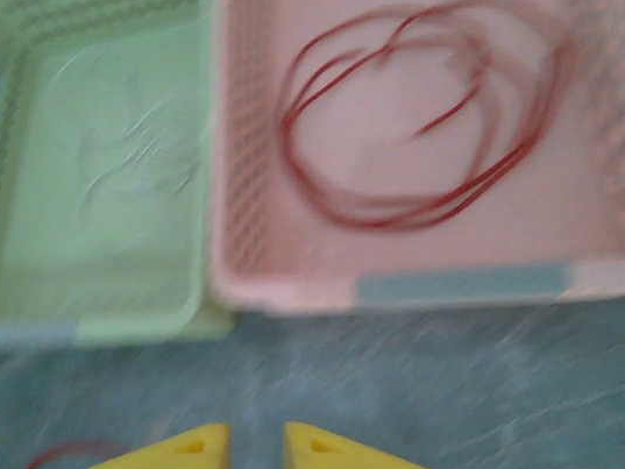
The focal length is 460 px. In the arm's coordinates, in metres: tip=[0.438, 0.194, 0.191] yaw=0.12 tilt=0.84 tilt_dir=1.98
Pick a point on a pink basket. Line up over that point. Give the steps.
Pink basket: at (264, 289)
Spot straight below the gripper: (352, 438)
Gap right in the picture ≈ -0.025 m
Gap up in the picture ≈ 0.062 m
Picture right, in the arm's axes = (cos(yaw), sin(yaw)) = (cos(0.12), sin(0.12)) = (0.993, 0.120)
Picture up, in the arm's axes = (-sin(yaw), cos(yaw)) = (-0.120, 0.993)
Move = gap right * picture right + gap up * picture up = -0.025 * (0.993, 0.120) + 0.062 * (-0.120, 0.993) = (-0.032, 0.059) m
Goal = tip + move = (0.438, 0.194) + (-0.032, 0.059) = (0.406, 0.253) m
Distance to move = sqrt((-0.032)^2 + 0.059^2) = 0.067 m
Lined up to begin with (within 0.02 m)? 0.067 >= 0.02, so no
